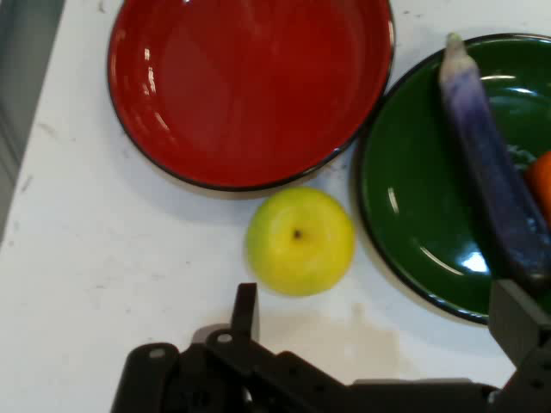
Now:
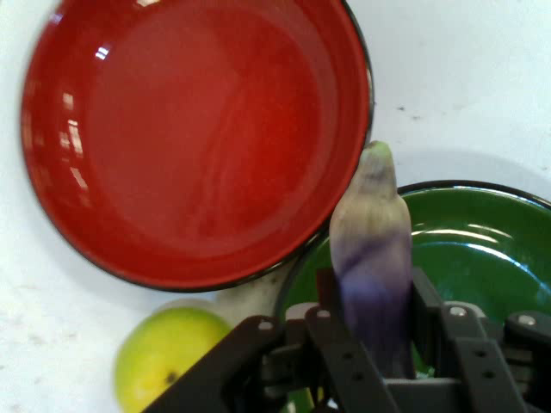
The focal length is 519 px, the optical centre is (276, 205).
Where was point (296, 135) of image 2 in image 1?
[331, 51]
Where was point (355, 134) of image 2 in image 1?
[381, 28]
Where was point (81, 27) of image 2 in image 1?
[139, 13]
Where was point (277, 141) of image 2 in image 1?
[317, 60]
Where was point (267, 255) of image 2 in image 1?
[338, 138]
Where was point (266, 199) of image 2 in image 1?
[321, 105]
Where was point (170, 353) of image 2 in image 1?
[292, 212]
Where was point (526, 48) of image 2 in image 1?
out of view
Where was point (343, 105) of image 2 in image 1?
[364, 15]
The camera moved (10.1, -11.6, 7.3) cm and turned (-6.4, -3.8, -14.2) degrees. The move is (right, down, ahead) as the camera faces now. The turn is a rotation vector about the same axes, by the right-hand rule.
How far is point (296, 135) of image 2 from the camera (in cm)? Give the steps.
In image 1: (331, 51)
Lens distortion: small
Without the rotation = (331, 51) rotated by (6.4, 3.8, 14.2) degrees = (414, 8)
Shift in y = 8 - 135 = -127 px
Pixels from centre = 8 - 205 = -197 px
Depth = (focal length * move down - pixels from centre * move ahead) / shift = (519 * (-11.6) - (-197) * 7.3) / (-127) = (-6020.4 - (-1438.1)) / (-127) = -4582.3 / (-127) = 36.1 cm
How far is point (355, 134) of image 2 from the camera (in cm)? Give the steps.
In image 1: (381, 28)
Lens distortion: small
Without the rotation = (381, 28) rotated by (6.4, 3.8, 14.2) degrees = (473, -5)
Shift in y = -5 - 134 = -139 px
Pixels from centre = -5 - 205 = -210 px
Depth = (focal length * move down - pixels from centre * move ahead) / shift = (519 * (-11.6) - (-210) * 7.3) / (-139) = (-6020.4 - (-1533)) / (-139) = -4487.4 / (-139) = 32.3 cm
